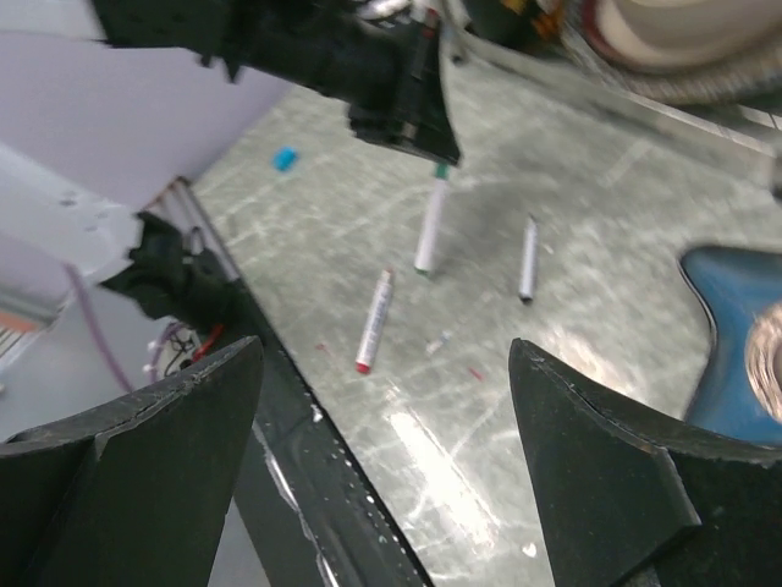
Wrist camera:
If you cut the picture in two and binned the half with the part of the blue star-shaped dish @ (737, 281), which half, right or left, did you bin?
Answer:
Right
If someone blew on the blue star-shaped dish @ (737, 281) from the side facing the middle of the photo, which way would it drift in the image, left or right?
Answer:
Right
